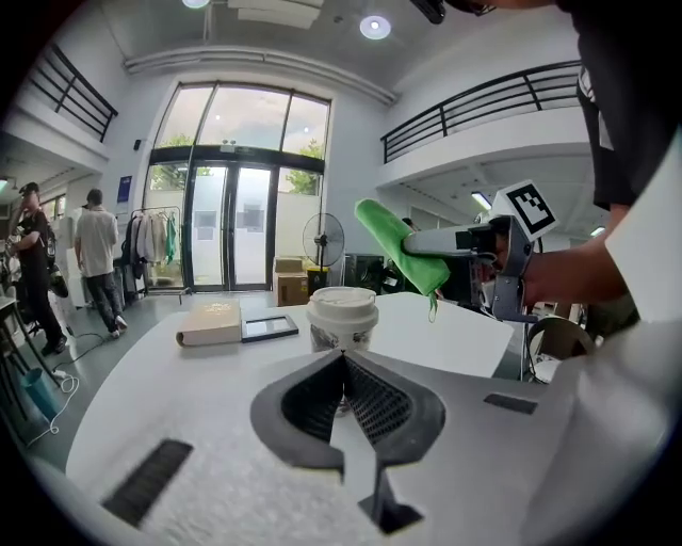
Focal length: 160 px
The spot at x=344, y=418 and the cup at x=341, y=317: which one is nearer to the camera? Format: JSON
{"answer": "cup at x=341, y=317"}
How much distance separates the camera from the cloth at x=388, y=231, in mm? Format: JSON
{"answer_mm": 198}
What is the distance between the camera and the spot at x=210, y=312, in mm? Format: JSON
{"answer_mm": 384}
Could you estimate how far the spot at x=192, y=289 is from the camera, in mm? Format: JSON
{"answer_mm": 2349}
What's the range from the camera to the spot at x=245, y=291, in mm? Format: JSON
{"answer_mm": 2850}
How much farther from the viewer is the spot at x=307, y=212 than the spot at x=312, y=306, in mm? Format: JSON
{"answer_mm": 2953}
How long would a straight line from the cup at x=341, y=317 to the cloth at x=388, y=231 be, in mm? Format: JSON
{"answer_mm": 120}
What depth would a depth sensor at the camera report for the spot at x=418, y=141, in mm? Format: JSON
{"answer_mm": 2461}
